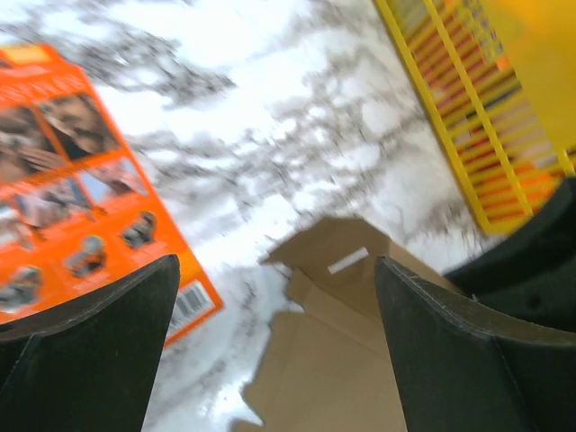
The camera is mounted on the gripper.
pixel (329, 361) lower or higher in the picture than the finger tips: lower
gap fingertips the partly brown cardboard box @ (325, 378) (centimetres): 15.5
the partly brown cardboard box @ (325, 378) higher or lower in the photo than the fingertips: lower
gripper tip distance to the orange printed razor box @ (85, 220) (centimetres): 11.5
